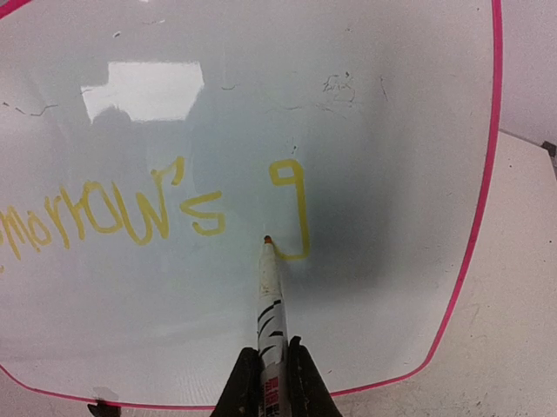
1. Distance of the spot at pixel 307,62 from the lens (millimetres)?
104 millimetres
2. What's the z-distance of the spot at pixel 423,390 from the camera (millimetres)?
223 millimetres
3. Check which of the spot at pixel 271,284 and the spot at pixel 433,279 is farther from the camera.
the spot at pixel 433,279
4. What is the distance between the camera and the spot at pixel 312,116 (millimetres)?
114 millimetres
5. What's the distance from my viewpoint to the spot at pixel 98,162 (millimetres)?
116 millimetres
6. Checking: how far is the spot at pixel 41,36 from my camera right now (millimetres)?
85 millimetres
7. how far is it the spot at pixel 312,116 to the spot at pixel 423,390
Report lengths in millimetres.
265 millimetres
